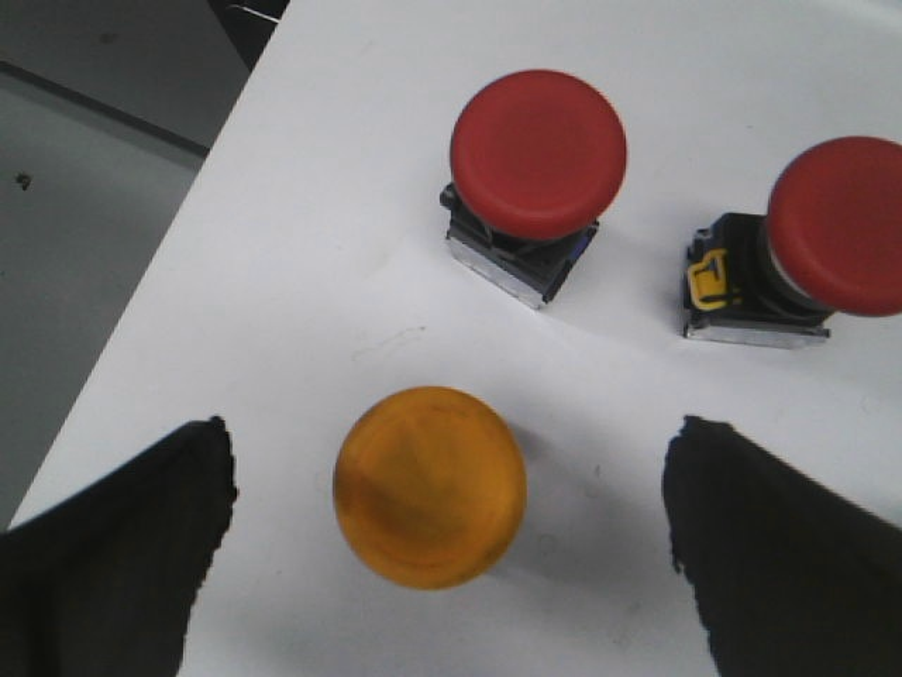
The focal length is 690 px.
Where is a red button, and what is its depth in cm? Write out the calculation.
Pixel: (540, 140)
Opposite edges: (451, 155), (626, 155)
Size in the image = 626 - 451 = 175 px
Actual size: about 3.7 cm
Distance from the camera = focal length * actual size / size in the image = 690 * 3.7 / 175 = 14.6 cm
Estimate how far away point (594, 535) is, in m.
0.202
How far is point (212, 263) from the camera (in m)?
0.223
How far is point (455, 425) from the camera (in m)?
0.138
